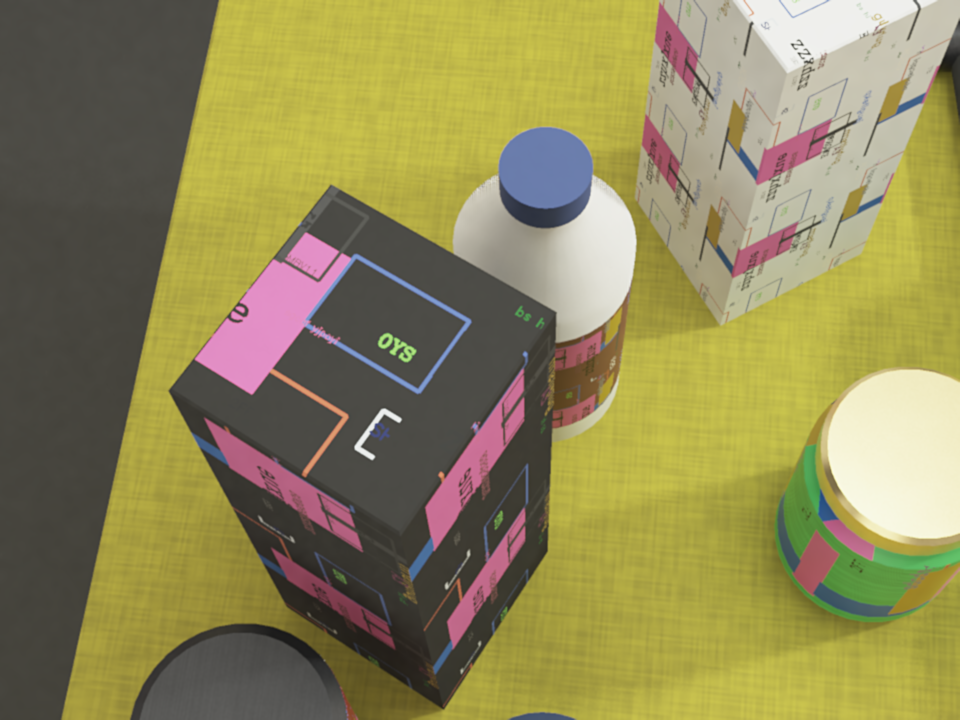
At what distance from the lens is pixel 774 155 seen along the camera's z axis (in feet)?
1.710

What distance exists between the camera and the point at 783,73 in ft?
1.563

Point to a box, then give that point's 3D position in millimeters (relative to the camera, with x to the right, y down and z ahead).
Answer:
(383, 438), at (-25, 20, 392)

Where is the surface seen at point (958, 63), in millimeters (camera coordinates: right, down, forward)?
(208, -129, 668)

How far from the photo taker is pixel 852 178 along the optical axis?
0.574 meters

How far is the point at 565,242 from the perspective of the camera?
502 millimetres

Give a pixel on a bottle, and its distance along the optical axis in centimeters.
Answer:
(559, 260), 50.5 centimeters

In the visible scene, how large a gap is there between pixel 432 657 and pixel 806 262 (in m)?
0.237

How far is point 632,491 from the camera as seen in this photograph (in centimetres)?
61.2

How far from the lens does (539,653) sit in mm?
586

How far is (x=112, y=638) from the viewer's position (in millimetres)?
594

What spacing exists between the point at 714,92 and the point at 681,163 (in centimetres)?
6.4

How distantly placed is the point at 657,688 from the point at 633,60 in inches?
11.17

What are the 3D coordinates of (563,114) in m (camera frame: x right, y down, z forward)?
(0.037, -0.109, 0.685)

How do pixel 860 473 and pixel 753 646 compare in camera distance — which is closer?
pixel 860 473

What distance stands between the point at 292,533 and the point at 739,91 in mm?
207

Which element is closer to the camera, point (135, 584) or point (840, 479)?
point (840, 479)

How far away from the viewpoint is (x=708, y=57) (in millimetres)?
524

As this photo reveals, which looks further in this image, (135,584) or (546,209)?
(135,584)
